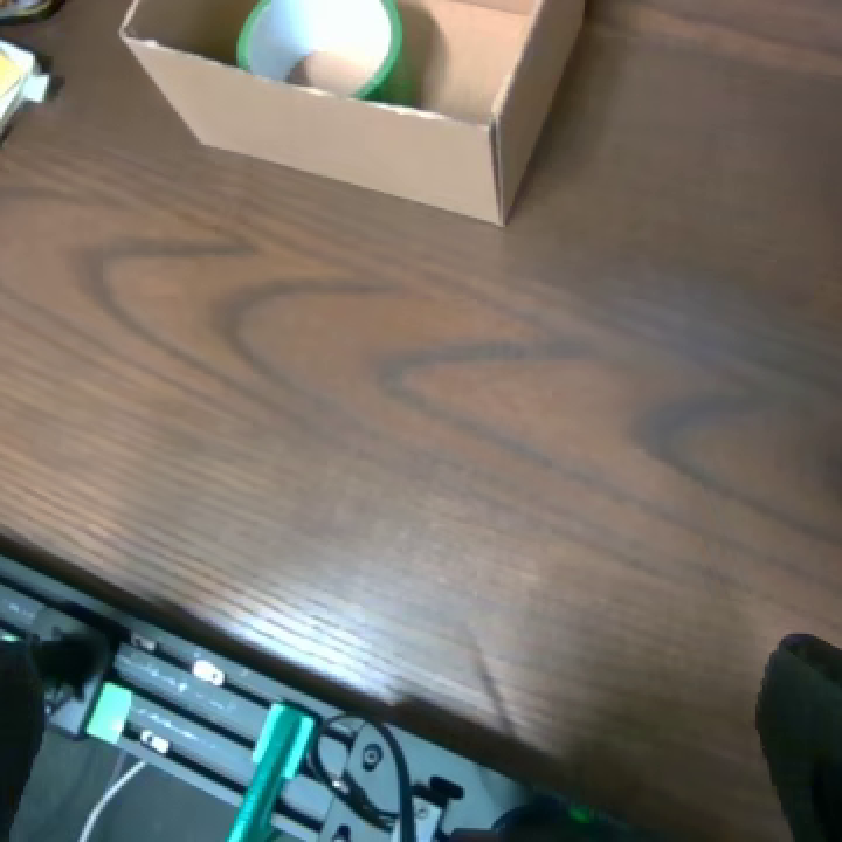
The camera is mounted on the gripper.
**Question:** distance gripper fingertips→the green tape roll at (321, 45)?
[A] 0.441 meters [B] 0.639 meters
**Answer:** [A] 0.441 meters

